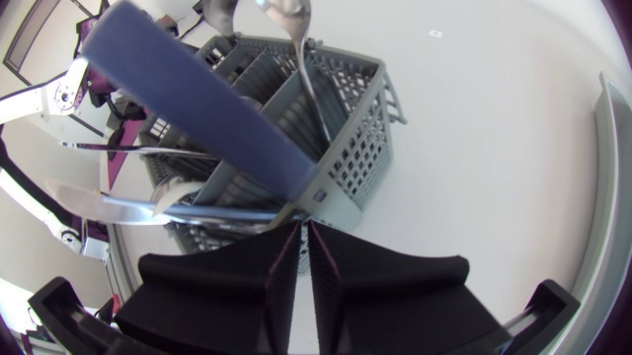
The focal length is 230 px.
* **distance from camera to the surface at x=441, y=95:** 20 cm
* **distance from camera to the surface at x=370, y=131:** 12 cm
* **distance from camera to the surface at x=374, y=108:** 12 cm
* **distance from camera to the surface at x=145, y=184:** 38 cm
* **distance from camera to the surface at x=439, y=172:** 18 cm
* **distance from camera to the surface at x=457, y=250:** 15 cm
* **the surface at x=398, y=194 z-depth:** 19 cm
